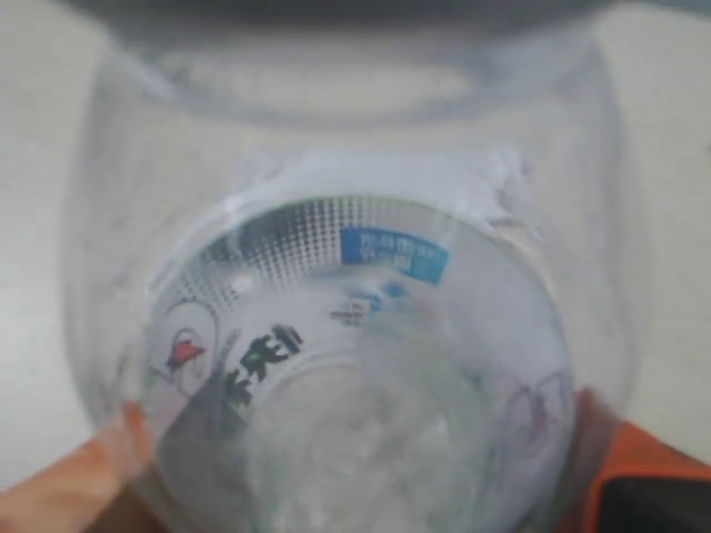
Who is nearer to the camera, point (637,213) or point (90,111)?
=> Point (637,213).
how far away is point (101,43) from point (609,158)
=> Roughly 0.455 metres.
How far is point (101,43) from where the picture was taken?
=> Roughly 0.513 metres.
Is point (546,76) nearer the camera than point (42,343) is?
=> No.
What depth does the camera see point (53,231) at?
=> Roughly 0.400 metres.
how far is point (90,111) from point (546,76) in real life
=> Roughly 0.386 metres.
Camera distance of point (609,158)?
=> Roughly 0.422 metres.
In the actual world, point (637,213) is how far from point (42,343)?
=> Roughly 0.408 metres.
